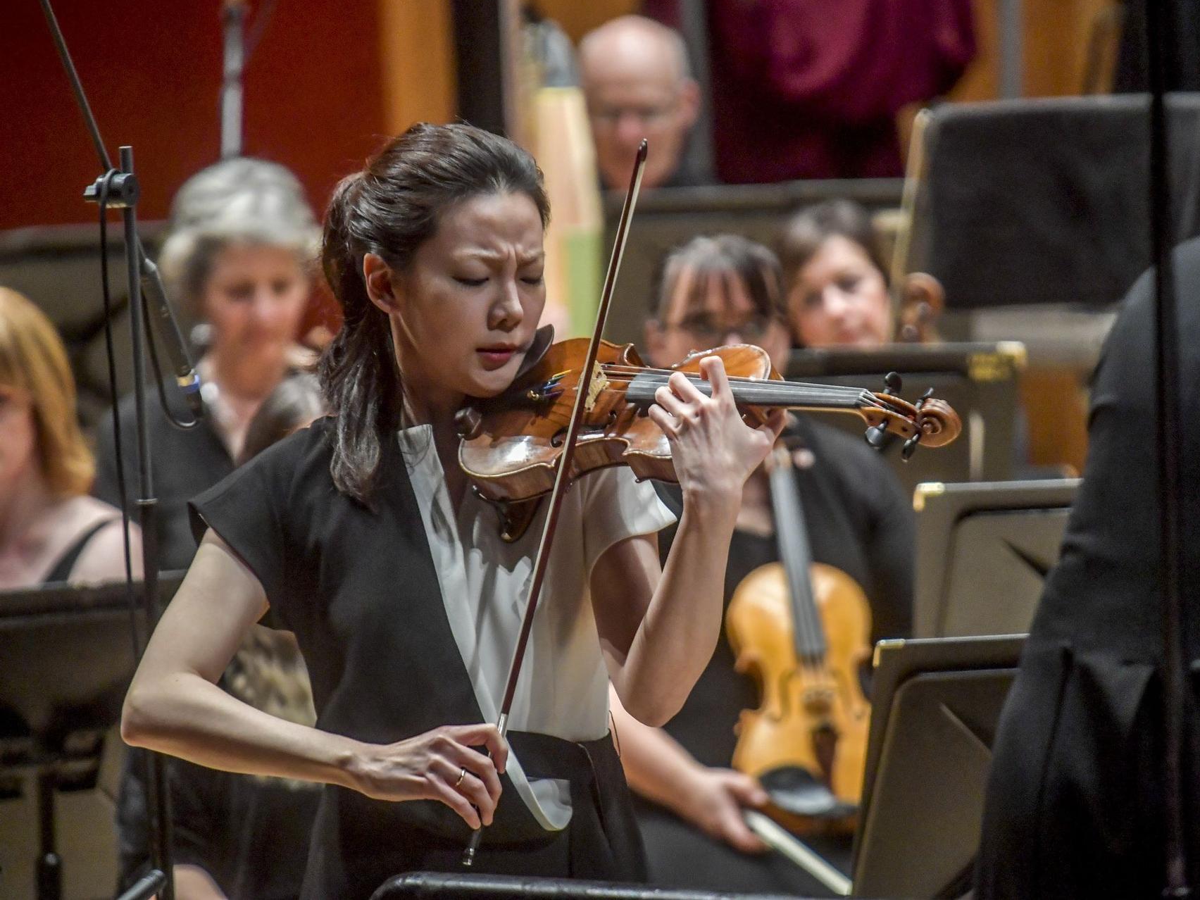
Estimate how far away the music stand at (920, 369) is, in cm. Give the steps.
Edges: (785, 374), (1024, 366)
True size across the view ≈ 27.2 cm
Apparent size = √((1024 - 785)² + (374 - 366)²) = 239 px
Focal length ≈ 8660 px
Distance = focal length × true size / apparent size = 8660 × 27.2 / 239 = 985.6 cm
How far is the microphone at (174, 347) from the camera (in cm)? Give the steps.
Edges: (141, 247), (183, 428)
True size across the view ≈ 19.0 cm
Apparent size = √((183 - 141)² + (428 - 247)²) = 186 px
Distance = focal length × true size / apparent size = 8660 × 19.0 / 186 = 884.6 cm
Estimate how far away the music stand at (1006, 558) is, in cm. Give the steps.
Edges: (913, 493), (1076, 493)
True size across the view ≈ 17.2 cm
Apparent size = 1076 - 913 = 163 px
Distance = focal length × true size / apparent size = 8660 × 17.2 / 163 = 913.8 cm
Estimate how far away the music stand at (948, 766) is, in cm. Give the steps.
Edges: (950, 638), (924, 898)
True size across the view ≈ 27.0 cm
Apparent size = √((950 - 924)² + (898 - 638)²) = 261 px
Distance = focal length × true size / apparent size = 8660 × 27.0 / 261 = 895.9 cm
